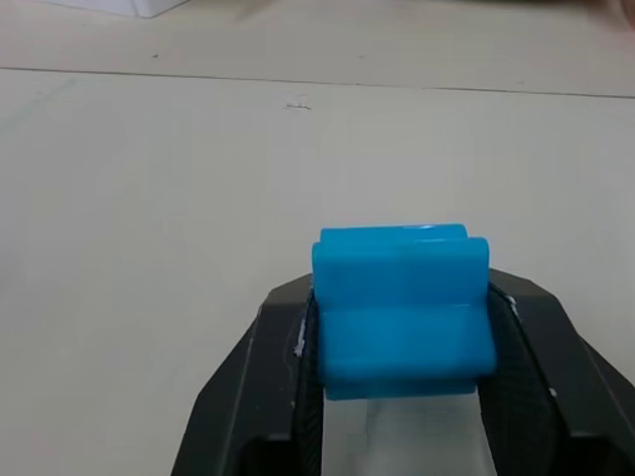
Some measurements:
I'd like the distance from the camera to pixel <605, 279>. Spell it out. Answer: Twelve centimetres.
quick q: pixel <397, 462> under 12 centimetres from the cam? True or false? Answer: True.
the depth at pixel <382, 323>? Spell it out. Answer: Eight centimetres.
Estimate how far from the lens pixel <421, 342> is. Spell it out. Answer: Eight centimetres.
From where this photo was taken, how far away is pixel <511, 326>? Spell it out. Answer: Seven centimetres.
Looking at this photo, what's the depth of pixel <311, 317>? Spell it out. Answer: Eight centimetres.
does the camera sit more than 20 centimetres from pixel <227, 388>
True or false? Answer: False.
